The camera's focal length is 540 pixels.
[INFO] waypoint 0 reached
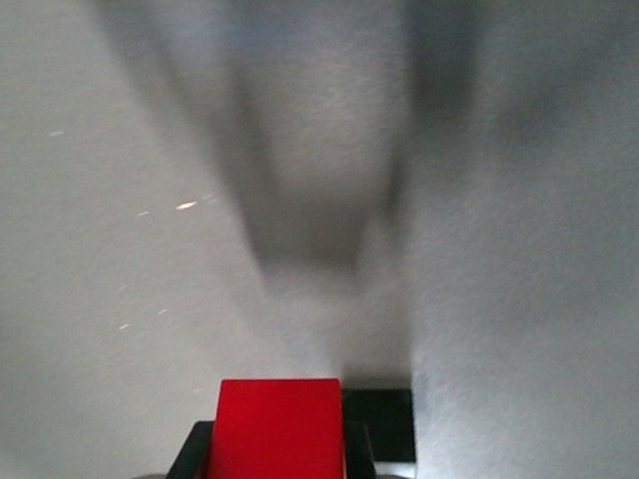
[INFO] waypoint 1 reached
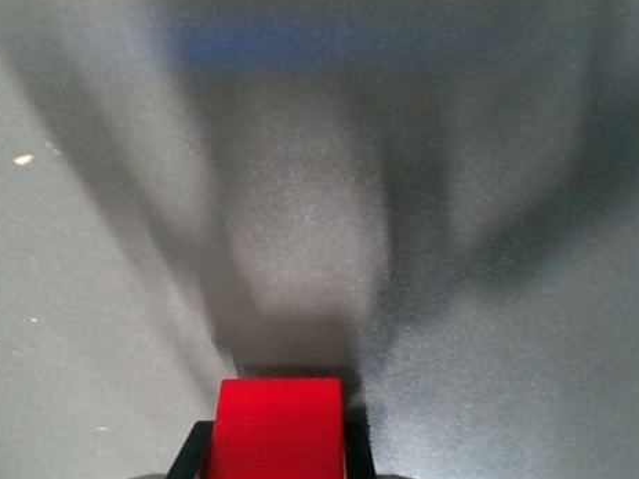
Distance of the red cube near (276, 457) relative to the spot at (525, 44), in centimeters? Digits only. 10.8
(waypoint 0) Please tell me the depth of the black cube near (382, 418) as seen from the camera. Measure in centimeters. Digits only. 22.6
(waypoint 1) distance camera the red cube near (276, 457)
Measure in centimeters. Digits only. 13.2
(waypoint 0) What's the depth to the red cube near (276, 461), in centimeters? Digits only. 13.2
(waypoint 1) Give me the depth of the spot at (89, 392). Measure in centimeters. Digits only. 17.8
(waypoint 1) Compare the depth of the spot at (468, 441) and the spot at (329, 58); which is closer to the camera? spot at (329, 58)
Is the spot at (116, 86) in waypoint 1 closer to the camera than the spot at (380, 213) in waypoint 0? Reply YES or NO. YES
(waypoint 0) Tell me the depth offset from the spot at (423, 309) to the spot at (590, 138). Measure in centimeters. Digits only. -5.2
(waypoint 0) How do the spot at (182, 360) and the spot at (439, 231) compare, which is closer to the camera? spot at (439, 231)
